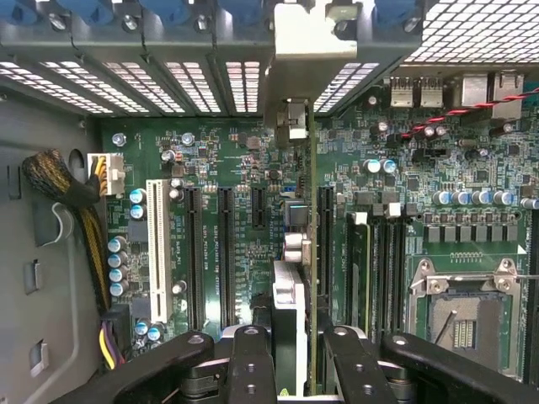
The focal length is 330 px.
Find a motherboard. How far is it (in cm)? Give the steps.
Position in the image: (424, 215)
Endpoints: (107, 215), (530, 242)
Size in the image = sqrt((530 - 107)^2 + (242 - 215)^2) = 424 px
Real size: about 27.5 cm
Depth = focal length * real size / size in the image = 330 * 27.5 / 424 = 21.4 cm
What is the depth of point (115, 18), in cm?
9.2
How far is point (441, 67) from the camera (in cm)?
17.3
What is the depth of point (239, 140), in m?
0.205
